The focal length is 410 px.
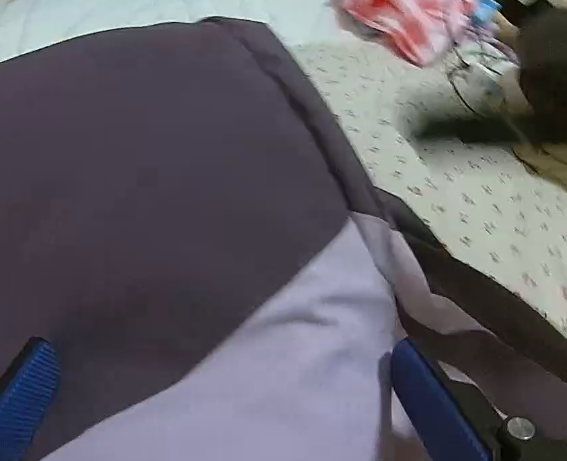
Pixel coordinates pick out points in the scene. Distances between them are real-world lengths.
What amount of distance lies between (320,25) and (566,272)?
607 millimetres

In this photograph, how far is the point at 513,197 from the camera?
0.497 metres

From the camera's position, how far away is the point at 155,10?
0.625 m

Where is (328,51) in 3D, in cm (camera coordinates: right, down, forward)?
(8.7, -31.3, 68.4)

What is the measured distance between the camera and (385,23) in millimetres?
718

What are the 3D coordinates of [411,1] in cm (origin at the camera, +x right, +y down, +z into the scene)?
(28.1, -46.5, 74.0)

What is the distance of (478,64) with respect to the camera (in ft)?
2.533

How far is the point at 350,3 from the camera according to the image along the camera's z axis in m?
0.739

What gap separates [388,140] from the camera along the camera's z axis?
513 mm

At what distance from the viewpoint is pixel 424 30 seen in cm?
72.3

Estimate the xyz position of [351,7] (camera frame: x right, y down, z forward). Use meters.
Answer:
(0.149, -0.441, 0.742)

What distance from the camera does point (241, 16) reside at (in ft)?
2.228

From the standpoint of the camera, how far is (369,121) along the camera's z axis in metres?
0.538
